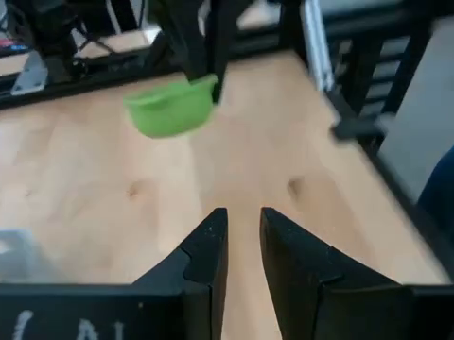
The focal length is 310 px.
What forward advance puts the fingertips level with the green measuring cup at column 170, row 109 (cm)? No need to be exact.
About 9 cm.
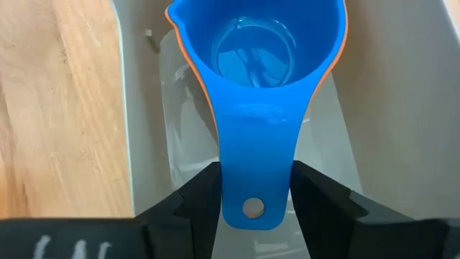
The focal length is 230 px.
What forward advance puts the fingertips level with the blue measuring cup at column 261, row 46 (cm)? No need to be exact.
About 4 cm.
